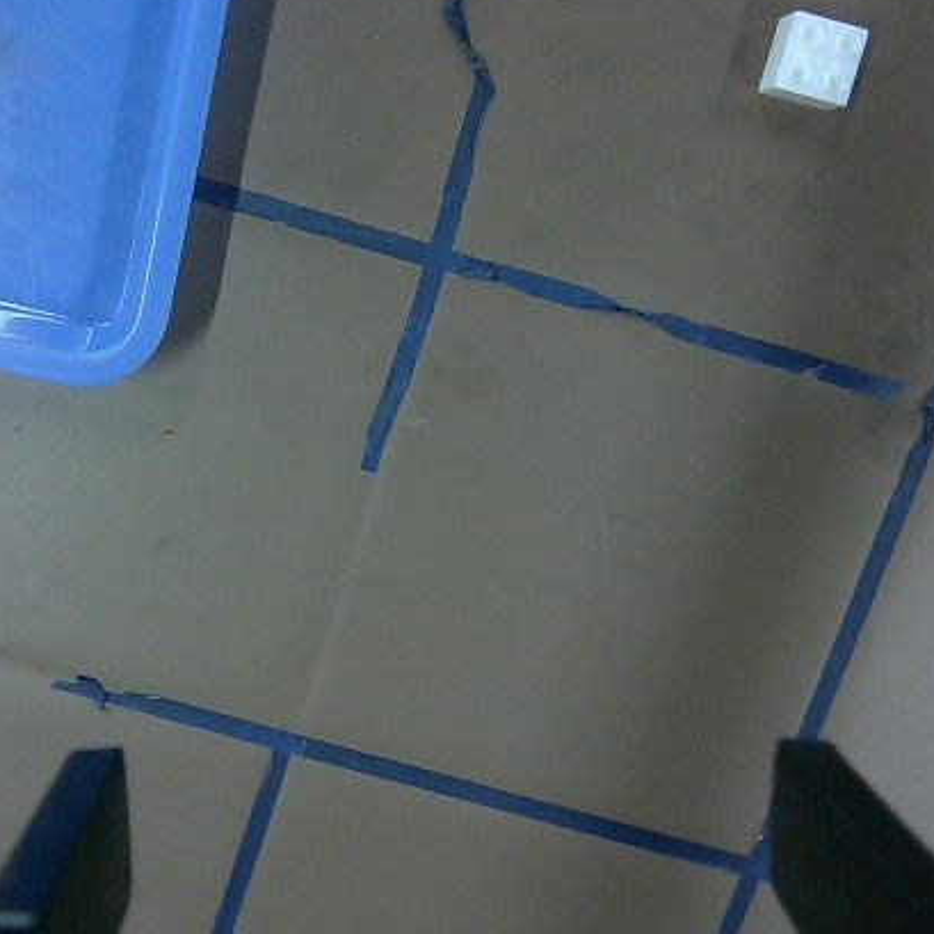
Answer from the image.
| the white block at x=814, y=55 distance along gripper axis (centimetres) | 28.9 |
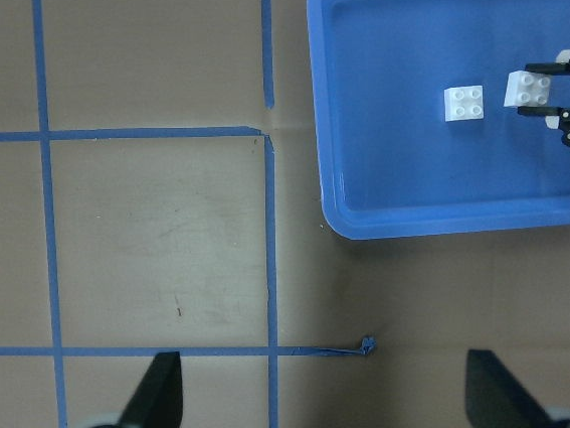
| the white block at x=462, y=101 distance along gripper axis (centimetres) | 30.8 |
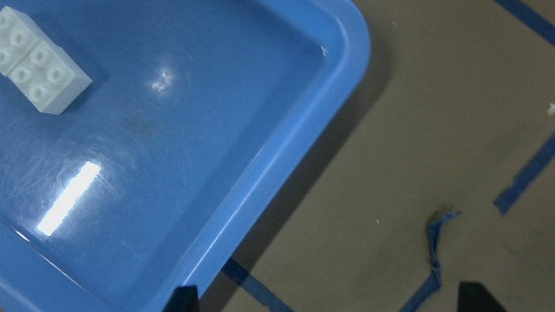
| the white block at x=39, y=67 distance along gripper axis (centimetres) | 10.8 |
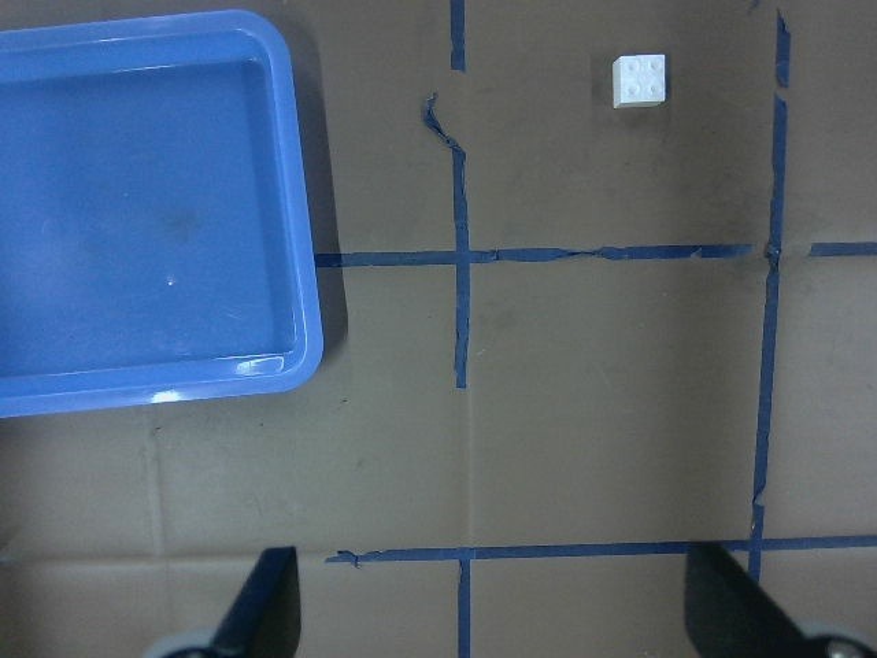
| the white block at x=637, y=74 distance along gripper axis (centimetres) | 30.0 |
